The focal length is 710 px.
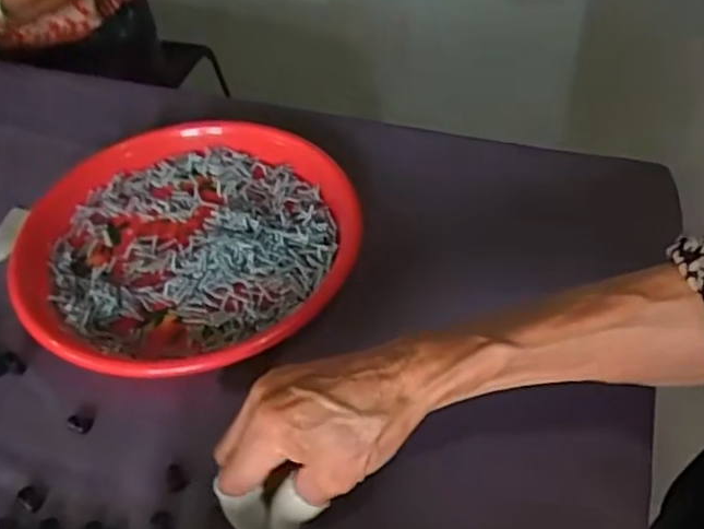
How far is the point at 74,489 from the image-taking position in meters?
0.407

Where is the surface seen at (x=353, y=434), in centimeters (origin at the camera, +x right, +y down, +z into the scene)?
(0.1, 7.9, 33.3)

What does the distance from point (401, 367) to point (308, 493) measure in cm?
7.5

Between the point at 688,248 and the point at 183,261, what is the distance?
32.7 cm

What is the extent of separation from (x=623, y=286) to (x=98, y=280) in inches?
13.66

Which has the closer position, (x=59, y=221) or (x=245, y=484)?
(x=245, y=484)

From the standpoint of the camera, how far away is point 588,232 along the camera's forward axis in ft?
1.738

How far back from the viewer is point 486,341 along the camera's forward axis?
34.4cm

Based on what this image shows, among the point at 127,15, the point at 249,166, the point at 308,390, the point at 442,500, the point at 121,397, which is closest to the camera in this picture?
the point at 308,390

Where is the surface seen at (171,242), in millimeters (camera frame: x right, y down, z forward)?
(-132, -16, 524)

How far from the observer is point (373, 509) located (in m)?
0.389

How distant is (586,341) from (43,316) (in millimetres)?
337

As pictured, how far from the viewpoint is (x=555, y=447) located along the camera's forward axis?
409 mm

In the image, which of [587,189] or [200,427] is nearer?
[200,427]

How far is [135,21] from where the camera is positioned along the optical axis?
86.9cm

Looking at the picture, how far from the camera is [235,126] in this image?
57.5 cm

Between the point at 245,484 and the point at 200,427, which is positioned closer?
the point at 245,484

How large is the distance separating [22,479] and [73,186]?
23.5 cm

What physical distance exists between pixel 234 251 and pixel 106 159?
149 mm

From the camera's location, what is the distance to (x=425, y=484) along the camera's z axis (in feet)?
1.311

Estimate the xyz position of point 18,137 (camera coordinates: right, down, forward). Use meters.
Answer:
(-0.292, -0.111, 0.628)

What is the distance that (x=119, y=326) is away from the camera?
0.474 meters

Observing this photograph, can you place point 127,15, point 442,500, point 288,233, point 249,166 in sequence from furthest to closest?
point 127,15
point 249,166
point 288,233
point 442,500
